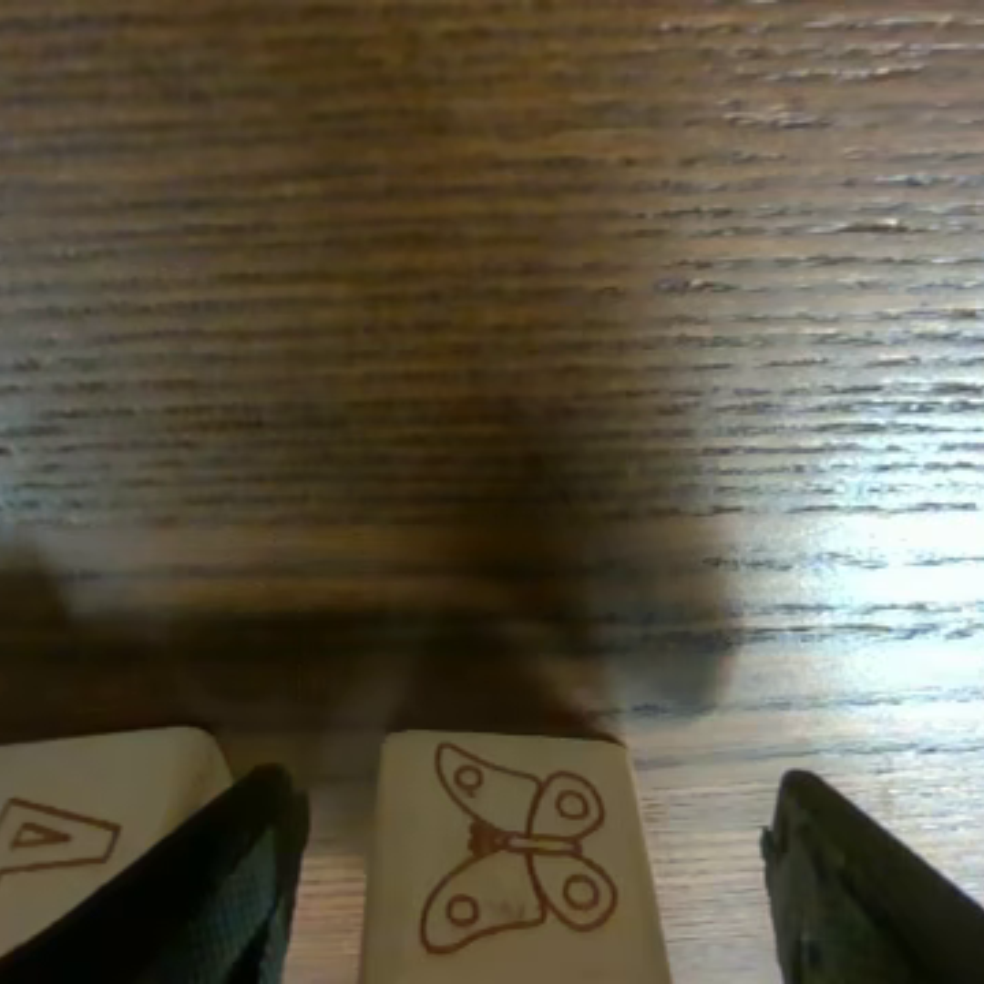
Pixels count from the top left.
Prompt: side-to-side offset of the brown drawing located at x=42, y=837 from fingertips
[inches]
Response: left by 1.9

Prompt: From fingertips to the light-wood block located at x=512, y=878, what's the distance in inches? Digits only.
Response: 0.4

